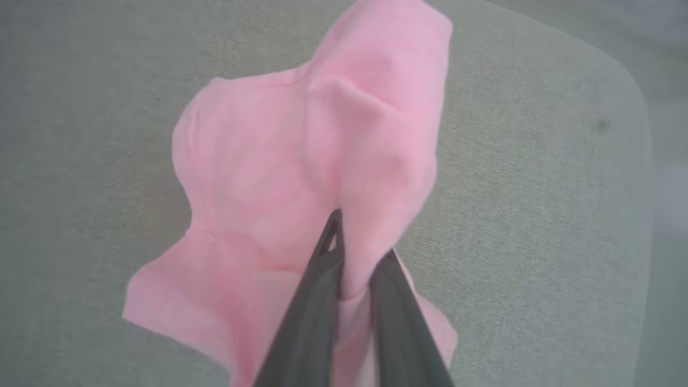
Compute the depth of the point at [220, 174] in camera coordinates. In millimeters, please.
155mm
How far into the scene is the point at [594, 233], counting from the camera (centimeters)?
22.5cm
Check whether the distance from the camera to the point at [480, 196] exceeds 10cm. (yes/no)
yes
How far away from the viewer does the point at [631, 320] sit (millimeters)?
218mm
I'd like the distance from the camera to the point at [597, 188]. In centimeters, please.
23.4cm
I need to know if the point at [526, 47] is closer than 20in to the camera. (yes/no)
yes
